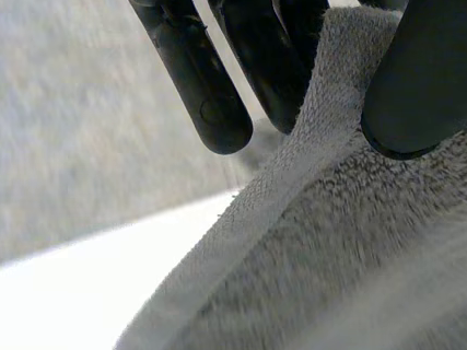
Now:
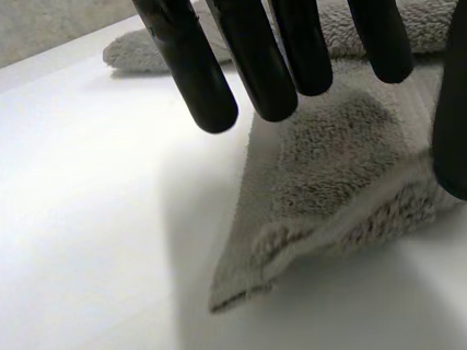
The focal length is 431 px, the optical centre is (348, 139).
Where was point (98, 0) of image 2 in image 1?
[28, 232]
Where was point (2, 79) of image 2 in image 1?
out of view
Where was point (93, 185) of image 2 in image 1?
out of view
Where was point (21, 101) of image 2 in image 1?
out of view
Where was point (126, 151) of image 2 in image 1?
out of view
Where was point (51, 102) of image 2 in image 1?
out of view
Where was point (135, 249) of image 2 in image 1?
out of view
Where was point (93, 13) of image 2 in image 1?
[18, 244]
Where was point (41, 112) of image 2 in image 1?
out of view
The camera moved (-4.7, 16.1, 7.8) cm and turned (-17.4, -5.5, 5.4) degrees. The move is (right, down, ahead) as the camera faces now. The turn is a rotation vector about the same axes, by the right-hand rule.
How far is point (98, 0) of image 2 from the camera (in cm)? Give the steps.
Match in image 1: (28, 232)
Lens distortion: too large to triangulate
Depth: about 55.2 cm
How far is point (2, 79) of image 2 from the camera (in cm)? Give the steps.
Match in image 1: out of view, so can't triangulate
Depth: about 49.1 cm
